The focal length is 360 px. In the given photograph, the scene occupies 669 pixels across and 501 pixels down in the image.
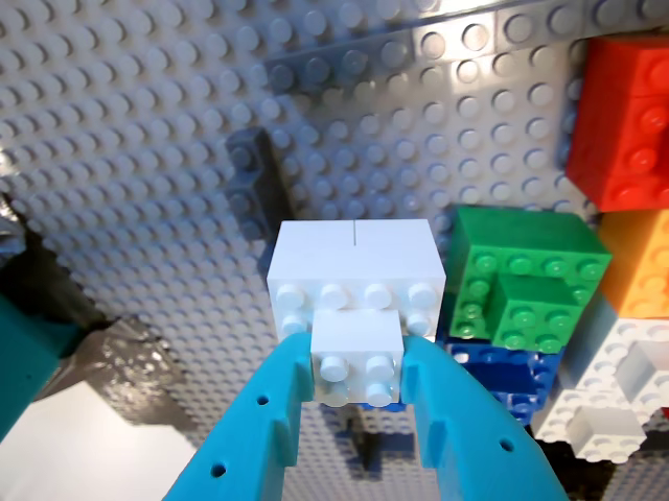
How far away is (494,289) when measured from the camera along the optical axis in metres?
0.085

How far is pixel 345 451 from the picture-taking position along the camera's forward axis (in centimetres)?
15.0

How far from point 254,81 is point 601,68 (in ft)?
0.232

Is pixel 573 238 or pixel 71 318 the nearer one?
pixel 573 238

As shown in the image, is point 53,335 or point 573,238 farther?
point 53,335

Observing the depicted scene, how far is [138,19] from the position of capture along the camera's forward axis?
7.9cm

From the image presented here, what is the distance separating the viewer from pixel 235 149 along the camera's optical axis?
8.4cm

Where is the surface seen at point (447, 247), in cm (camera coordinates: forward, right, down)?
(10.3, 3.1, 0.0)

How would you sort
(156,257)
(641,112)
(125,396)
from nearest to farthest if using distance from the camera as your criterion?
(641,112)
(156,257)
(125,396)

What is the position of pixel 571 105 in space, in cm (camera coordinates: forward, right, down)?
(7.9, 5.1, -3.1)

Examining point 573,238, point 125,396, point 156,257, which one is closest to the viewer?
point 573,238

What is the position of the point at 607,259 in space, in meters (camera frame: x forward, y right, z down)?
(0.079, 0.059, 0.002)

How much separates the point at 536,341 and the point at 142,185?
0.361 ft

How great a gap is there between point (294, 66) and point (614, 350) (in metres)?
0.102

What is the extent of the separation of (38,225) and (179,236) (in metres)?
0.048

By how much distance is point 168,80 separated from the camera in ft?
0.286

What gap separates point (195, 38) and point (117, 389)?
174 millimetres

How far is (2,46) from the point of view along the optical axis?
0.086 m

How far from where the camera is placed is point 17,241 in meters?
0.120

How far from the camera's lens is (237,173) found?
0.288 ft

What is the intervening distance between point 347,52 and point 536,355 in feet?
0.292

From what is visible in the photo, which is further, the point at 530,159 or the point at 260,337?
the point at 260,337

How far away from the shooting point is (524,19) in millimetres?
64
